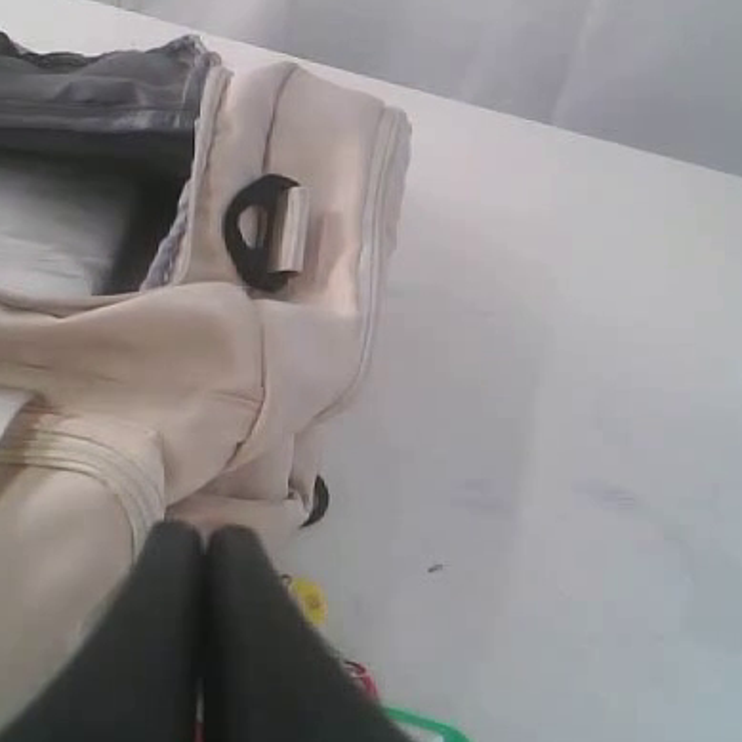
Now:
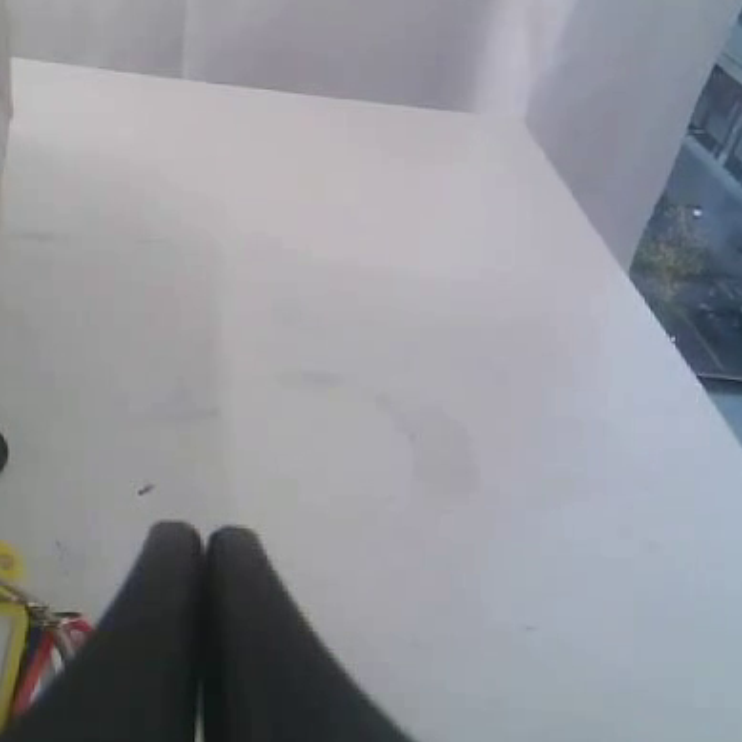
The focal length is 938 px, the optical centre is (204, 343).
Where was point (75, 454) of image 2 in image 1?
[383, 518]
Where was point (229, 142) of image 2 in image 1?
[589, 208]
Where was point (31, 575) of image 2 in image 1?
[329, 618]
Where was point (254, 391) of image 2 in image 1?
[553, 495]
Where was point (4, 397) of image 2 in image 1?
[333, 449]
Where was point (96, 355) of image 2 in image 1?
[416, 424]
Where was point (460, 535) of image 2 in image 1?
[718, 693]
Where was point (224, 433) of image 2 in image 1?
[516, 531]
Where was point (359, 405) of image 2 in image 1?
[653, 534]
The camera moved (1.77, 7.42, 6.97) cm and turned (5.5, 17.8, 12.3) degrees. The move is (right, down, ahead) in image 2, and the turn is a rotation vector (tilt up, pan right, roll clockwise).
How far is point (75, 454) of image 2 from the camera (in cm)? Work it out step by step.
Match in image 1: (383, 518)
Lens distortion: small
Without the rotation = (383, 518) rotated by (-5.5, -17.8, -12.3) degrees = (135, 598)
Parallax in y = 598 - 454 = 144 px
Pixels from centre = 598 - 343 = 255 px
Depth = (focal length * move down - pixels from centre * move ahead) / parallax = (938 * 7.42 - 255 * 6.97) / 144 = (6959.96 - 1777.35) / 144 = 5182.61 / 144 = 36.0 cm
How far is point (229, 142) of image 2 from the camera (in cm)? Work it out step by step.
Match in image 1: (589, 208)
Lens distortion: small
Without the rotation = (589, 208) rotated by (-5.5, -17.8, -12.3) degrees = (253, 262)
Parallax in y = 262 - 142 = 120 px
Pixels from centre = 262 - 343 = -81 px
Depth = (focal length * move down - pixels from centre * move ahead) / parallax = (938 * 7.42 - (-81) * 6.97) / 120 = (6959.96 - (-564.57)) / 120 = 7524.53 / 120 = 62.7 cm
